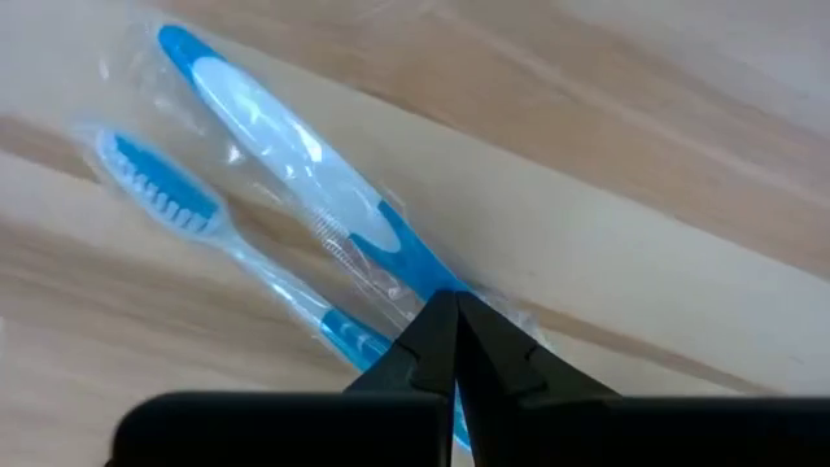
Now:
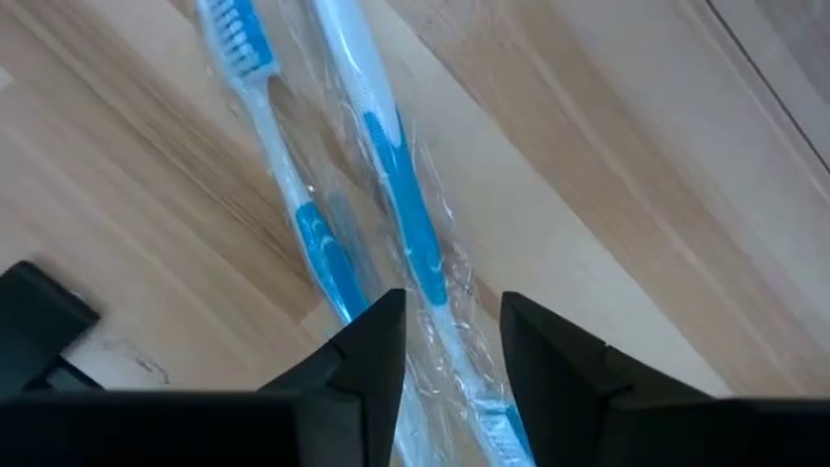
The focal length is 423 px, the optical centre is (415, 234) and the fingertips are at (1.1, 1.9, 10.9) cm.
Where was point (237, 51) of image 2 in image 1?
[179, 217]
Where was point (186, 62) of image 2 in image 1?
[142, 235]
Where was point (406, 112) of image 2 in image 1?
[381, 182]
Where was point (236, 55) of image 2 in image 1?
[180, 220]
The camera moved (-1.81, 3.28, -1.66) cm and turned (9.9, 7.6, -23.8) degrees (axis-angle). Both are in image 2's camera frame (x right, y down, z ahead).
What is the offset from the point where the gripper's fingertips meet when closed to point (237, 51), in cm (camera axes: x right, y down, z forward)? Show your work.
Same point in image 1: (179, 217)
Lens distortion: small
Without the rotation = (179, 217) rotated by (-9.9, -7.6, 23.8) degrees = (119, 177)
Shift in y = 177 − 51 = 126 px
Pixels from centre = 177 − 234 = -57 px
Depth = (focal length × move down − pixels from centre × move ahead) ÷ shift = (423 × 3.28 − (-57) × (-1.66)) ÷ 126 = (1387.44 − 94.62) ÷ 126 = 1292.82 ÷ 126 = 10.3 cm
Right of the camera = (x − centre x) × depth ÷ focal length = (237 − 415) × 10.3 ÷ 423 = -4.3 cm
Down from the camera = (y − centre y) × depth ÷ focal length = (51 − 234) × 10.3 ÷ 423 = -4.5 cm
From the fingertips = (right, down, depth) − fingertips = (-4.3, -4.5, 10.3) − (1.1, 1.9, 10.9) = (-5.4, -6.4, -0.6) cm
Would the fingertips close on that exact spot? no
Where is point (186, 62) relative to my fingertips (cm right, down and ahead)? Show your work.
Same point in image 1: (142, 235)
Lens distortion: small
Without the rotation = (142, 235) rotated by (-9.9, -7.6, 23.8) degrees = (69, 177)
Shift in x = 69 − 186 = -117 px
Pixels from centre = 69 − 415 = -346 px
Depth = (focal length × move right − pixels from centre × move ahead) ÷ shift = (423 × (-1.81) − (-346) × (-1.66)) ÷ (-117) = (-765.63 − 574.36) ÷ (-117) = -1339.99 ÷ (-117) = 11.5 cm
Right of the camera = (x − centre x) × depth ÷ focal length = (186 − 415) × 11.5 ÷ 423 = -6.2 cm
Down from the camera = (y − centre y) × depth ÷ focal length = (62 − 234) × 11.5 ÷ 423 = -4.7 cm
From the fingertips = (right, down, depth) − fingertips = (-6.2, -4.7, 11.5) − (1.1, 1.9, 10.9) = (-7.3, -6.6, 0.6) cm
Would the fingertips close on that exact spot? no
